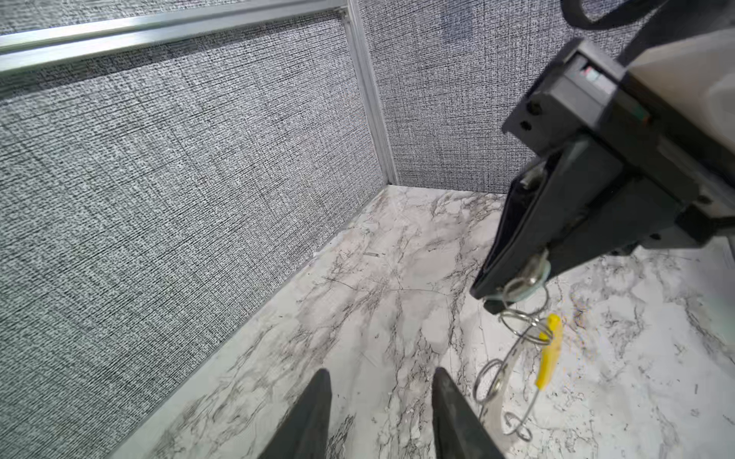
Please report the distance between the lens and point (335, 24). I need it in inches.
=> 25.5 in
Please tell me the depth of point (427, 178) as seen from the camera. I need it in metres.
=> 0.831 m
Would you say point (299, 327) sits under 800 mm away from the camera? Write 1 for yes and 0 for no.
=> 1
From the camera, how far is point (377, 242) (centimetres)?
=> 63.1 cm
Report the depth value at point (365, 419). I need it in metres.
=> 0.343 m
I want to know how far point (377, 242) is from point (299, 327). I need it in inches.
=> 10.0 in
